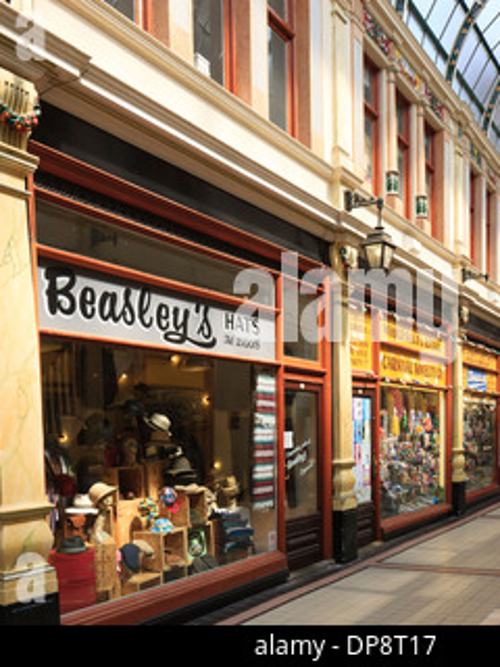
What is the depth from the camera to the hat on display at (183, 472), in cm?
590.2
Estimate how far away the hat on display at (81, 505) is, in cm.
486.3
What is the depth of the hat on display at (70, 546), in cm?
468.4
